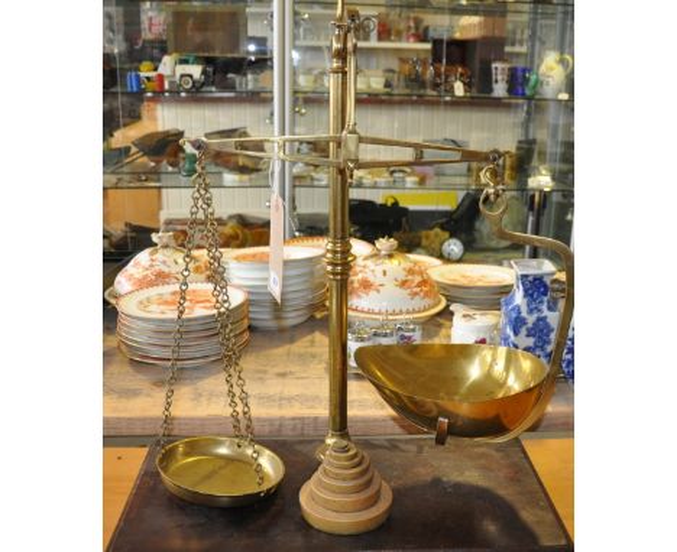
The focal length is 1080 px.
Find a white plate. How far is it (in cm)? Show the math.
Position in the image: (169, 302)
Endpoints: (117, 305), (246, 296)
Apparent span = sqrt((246 - 117)^2 + (305 - 296)^2) = 129 px
Actual span: about 22.3 cm
Depth = focal length * actual span / apparent span = 1080 * 22.3 / 129 = 186.7 cm
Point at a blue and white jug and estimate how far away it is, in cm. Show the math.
Position in the image: (534, 312)
Endpoints: (522, 259), (544, 361)
Apparent span = sqrt((544 - 522)^2 + (361 - 259)^2) = 104 px
Actual span: about 17.0 cm
Depth = focal length * actual span / apparent span = 1080 * 17.0 / 104 = 176.5 cm
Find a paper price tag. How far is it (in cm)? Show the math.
Position in the image: (277, 247)
Endpoints: (277, 301), (278, 194)
Apparent span = sqrt((278 - 277)^2 + (301 - 194)^2) = 107 px
Actual span: about 15.5 cm
Depth = focal length * actual span / apparent span = 1080 * 15.5 / 107 = 156.4 cm
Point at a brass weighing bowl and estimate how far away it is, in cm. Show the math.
Position in the image: (459, 387)
Endpoints: (360, 369), (547, 399)
Apparent span = sqrt((547 - 360)^2 + (399 - 369)^2) = 189 px
Actual span: about 26.2 cm
Depth = focal length * actual span / apparent span = 1080 * 26.2 / 189 = 149.7 cm
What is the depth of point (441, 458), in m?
1.554
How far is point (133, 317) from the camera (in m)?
1.778
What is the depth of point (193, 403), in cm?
166.5
